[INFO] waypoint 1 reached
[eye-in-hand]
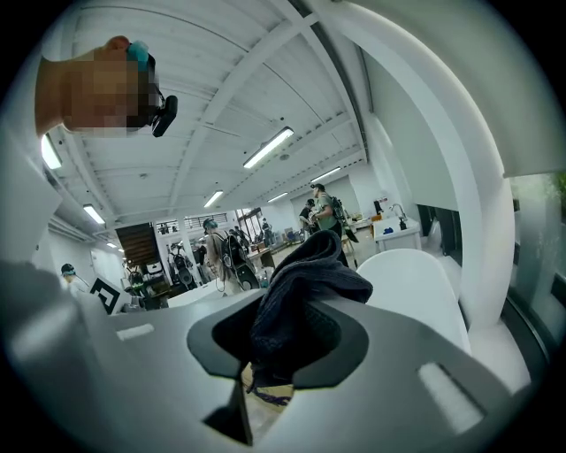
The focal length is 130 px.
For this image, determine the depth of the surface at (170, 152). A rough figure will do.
roughly 1.7 m
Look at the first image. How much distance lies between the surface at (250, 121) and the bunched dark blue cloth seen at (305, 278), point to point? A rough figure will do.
roughly 2.5 m
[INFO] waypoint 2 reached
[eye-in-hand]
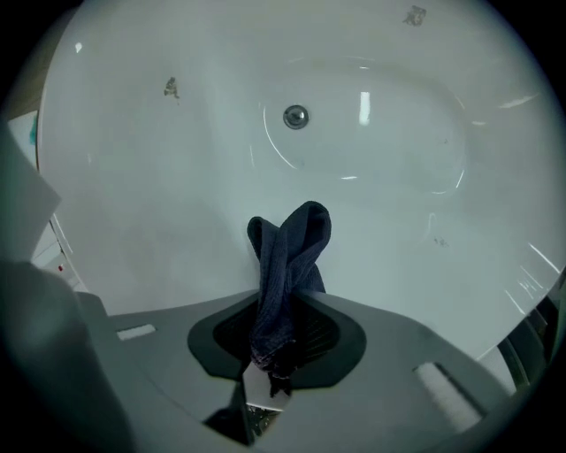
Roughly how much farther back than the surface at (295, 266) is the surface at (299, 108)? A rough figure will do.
roughly 0.2 m
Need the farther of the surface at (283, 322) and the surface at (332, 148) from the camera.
the surface at (332, 148)
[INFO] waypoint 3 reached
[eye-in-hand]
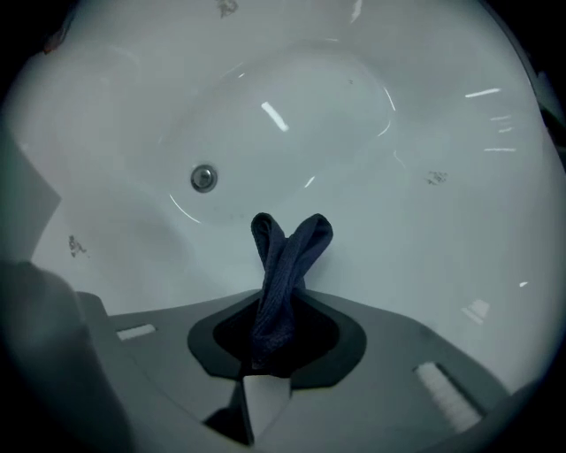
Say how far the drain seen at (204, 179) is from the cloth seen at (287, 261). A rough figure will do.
roughly 0.3 m
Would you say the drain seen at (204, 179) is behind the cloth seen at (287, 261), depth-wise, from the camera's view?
yes
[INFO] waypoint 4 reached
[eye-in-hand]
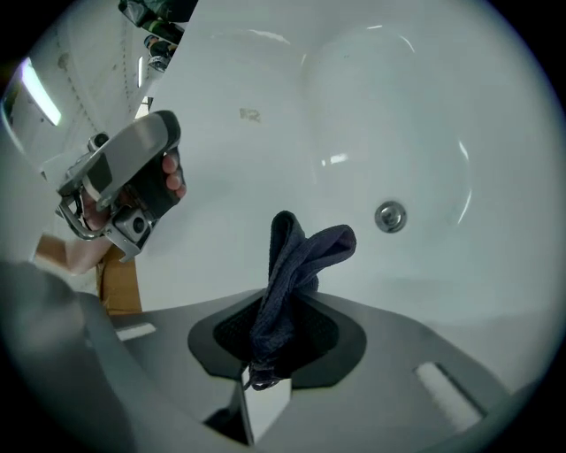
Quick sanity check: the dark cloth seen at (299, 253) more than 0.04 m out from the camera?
yes
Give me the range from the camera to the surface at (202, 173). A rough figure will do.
roughly 0.2 m
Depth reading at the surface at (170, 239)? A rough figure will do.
roughly 0.2 m
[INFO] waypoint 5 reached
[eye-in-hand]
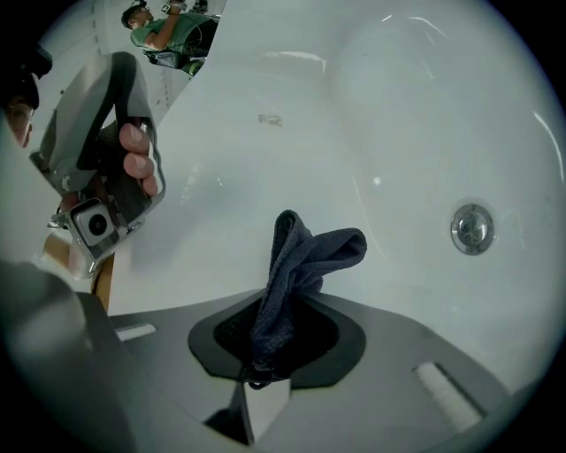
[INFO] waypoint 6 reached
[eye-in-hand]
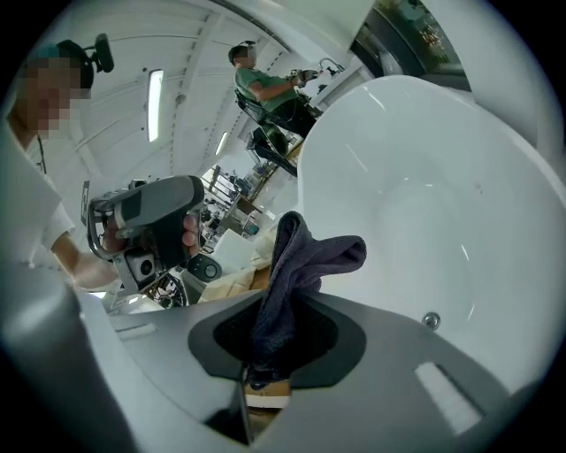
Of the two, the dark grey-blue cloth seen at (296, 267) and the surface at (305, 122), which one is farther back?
the surface at (305, 122)
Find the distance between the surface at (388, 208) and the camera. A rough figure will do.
roughly 0.6 m
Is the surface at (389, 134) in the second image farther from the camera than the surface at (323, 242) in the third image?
yes
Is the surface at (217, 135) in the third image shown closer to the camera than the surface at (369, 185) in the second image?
yes
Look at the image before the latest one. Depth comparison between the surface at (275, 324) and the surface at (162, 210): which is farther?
the surface at (162, 210)
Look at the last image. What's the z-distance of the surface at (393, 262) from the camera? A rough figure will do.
roughly 0.5 m
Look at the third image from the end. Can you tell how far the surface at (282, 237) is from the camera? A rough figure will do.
roughly 0.1 m
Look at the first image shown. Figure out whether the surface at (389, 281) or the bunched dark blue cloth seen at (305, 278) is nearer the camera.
the bunched dark blue cloth seen at (305, 278)
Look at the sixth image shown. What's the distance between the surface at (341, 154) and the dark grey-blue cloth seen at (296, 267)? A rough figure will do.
roughly 0.8 m
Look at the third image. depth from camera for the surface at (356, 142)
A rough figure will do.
roughly 0.3 m
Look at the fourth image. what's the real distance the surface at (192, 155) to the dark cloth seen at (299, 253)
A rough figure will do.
roughly 0.3 m
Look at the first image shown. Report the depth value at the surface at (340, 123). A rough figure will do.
roughly 2.1 m
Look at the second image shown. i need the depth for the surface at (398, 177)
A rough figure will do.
roughly 0.3 m
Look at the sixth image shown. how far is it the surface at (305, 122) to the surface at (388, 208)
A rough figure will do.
roughly 1.0 m
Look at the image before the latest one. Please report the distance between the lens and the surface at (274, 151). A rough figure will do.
roughly 0.2 m
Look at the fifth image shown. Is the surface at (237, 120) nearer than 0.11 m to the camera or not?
no
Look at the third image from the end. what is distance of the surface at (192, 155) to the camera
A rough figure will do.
roughly 0.2 m
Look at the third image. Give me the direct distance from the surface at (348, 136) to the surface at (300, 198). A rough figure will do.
roughly 0.2 m
